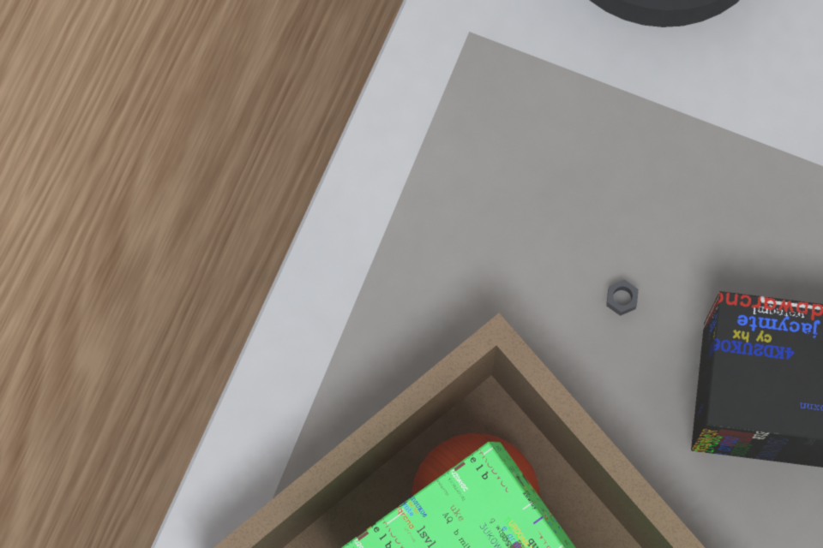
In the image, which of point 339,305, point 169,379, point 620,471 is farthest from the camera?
point 169,379

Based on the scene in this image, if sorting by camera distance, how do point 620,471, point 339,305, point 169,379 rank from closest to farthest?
point 620,471
point 339,305
point 169,379

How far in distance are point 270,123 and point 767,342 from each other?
0.964m

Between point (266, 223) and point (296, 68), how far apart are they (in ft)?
0.466

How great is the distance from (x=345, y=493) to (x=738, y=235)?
0.260 m

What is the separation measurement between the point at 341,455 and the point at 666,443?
0.190 m

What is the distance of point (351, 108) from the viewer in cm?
222.9

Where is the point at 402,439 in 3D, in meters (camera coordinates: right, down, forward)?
(-0.005, 0.087, 1.356)

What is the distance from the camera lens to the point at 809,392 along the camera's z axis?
51.95 inches

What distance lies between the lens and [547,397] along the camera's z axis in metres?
1.315

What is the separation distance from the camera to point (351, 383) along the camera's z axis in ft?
4.572

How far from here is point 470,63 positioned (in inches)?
56.69

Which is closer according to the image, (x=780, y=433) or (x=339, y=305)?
(x=780, y=433)

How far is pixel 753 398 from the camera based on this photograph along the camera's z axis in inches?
51.91

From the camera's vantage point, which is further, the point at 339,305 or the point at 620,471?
the point at 339,305

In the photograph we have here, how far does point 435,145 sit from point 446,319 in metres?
0.100

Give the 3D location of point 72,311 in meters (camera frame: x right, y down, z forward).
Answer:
(-0.287, 0.032, 2.183)

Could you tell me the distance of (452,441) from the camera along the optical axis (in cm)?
133.4

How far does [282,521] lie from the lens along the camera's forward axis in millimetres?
1299

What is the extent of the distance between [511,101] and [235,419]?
23.5 centimetres

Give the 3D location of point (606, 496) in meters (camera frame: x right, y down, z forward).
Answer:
(0.102, 0.117, 1.353)

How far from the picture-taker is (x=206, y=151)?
7.280 feet

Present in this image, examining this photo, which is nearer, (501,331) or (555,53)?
(501,331)
